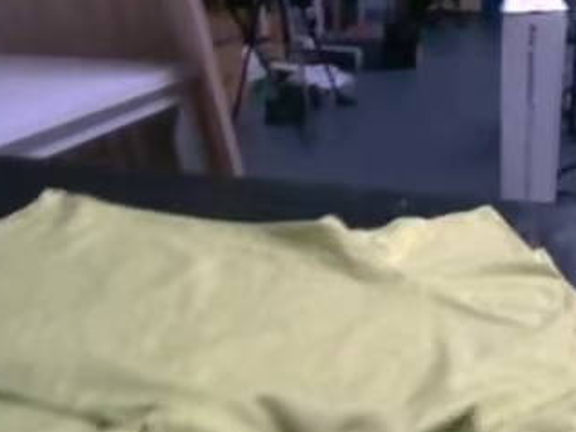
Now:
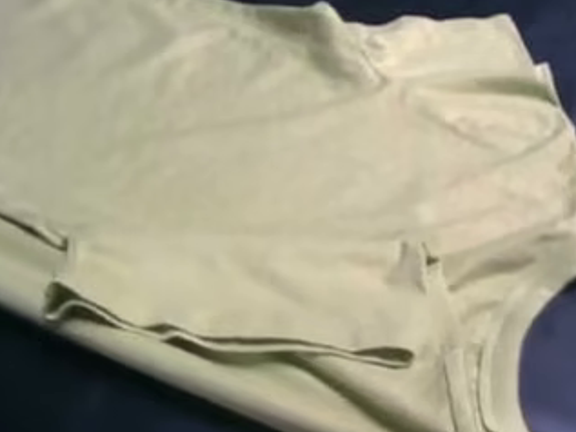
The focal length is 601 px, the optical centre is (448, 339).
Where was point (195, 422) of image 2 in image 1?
out of view
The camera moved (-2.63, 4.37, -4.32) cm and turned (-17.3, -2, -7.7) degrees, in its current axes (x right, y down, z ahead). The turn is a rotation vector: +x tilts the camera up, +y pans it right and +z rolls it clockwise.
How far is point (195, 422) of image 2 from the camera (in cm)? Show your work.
In image 1: out of view, so can't triangulate
Depth ≈ 27.2 cm
